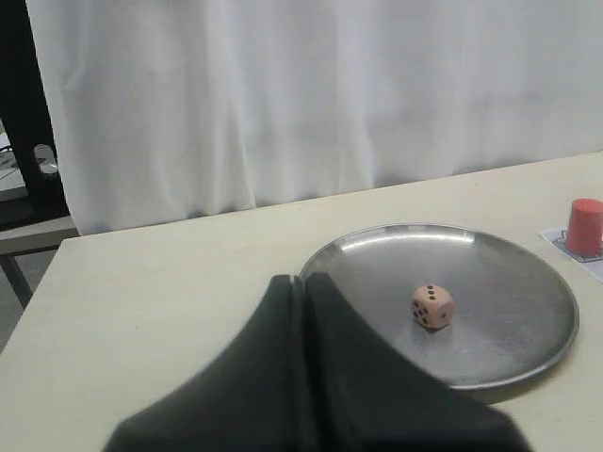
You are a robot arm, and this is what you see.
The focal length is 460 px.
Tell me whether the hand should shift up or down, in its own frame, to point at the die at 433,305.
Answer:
Down
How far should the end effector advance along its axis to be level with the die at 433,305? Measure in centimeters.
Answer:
Approx. 24.3 cm
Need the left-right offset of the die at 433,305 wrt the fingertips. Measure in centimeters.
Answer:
Right 11.3 cm
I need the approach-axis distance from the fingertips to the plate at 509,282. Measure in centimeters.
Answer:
Approx. 30.5 cm
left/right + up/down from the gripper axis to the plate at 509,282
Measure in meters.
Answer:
Right 0.205 m, then down 0.161 m
